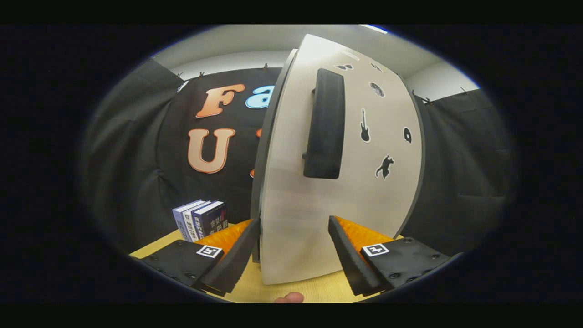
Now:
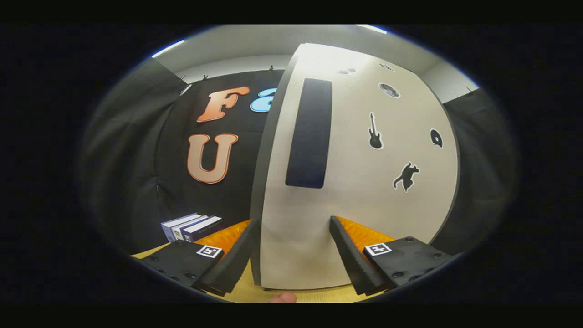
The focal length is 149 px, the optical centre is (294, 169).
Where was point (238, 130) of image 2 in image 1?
[235, 125]
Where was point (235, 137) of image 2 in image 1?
[232, 131]
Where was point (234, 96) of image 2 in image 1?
[230, 93]
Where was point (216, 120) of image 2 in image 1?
[214, 115]
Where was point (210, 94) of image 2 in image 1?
[207, 91]
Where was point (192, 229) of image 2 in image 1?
[201, 211]
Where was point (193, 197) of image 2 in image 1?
[194, 186]
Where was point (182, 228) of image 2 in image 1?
[192, 211]
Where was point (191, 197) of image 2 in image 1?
[192, 186]
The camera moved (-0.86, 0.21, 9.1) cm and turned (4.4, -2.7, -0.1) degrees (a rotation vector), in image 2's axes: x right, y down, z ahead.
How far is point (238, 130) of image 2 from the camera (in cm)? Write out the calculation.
Same point in image 1: (235, 125)
Lens distortion: too large to triangulate
Depth by eye ~ 69.0 cm
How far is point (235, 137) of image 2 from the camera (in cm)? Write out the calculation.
Same point in image 1: (232, 131)
Lens distortion: too large to triangulate
Depth by eye ~ 68.4 cm
